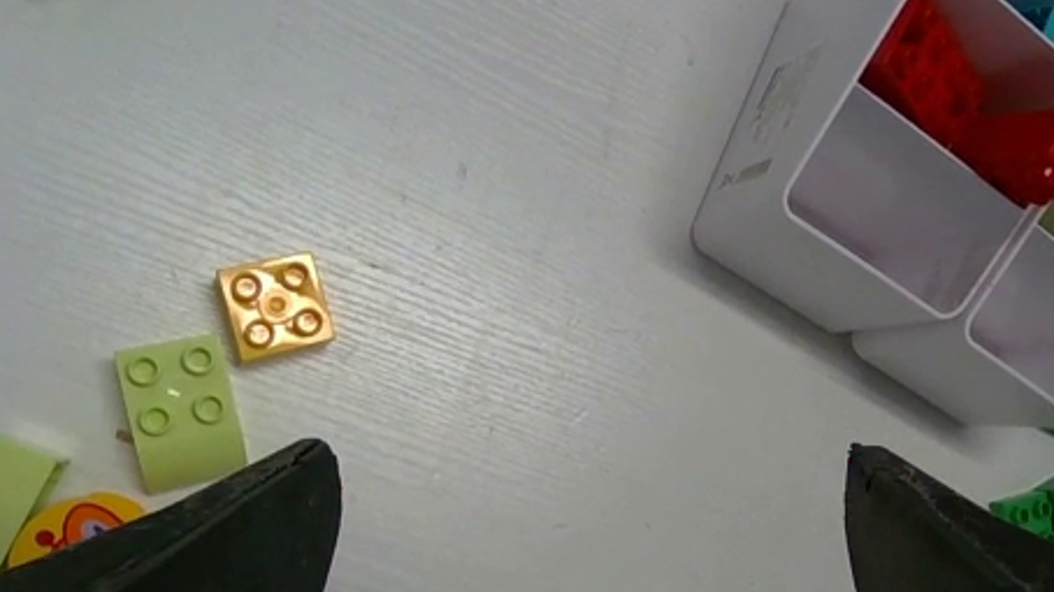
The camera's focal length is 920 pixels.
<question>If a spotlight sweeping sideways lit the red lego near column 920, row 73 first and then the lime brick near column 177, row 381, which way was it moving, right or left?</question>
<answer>left</answer>
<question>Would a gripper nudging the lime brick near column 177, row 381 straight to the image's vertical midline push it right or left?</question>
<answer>right</answer>
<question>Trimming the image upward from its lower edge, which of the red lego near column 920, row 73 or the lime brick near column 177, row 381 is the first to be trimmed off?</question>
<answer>the lime brick</answer>
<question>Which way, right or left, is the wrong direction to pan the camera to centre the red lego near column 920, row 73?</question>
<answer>left</answer>
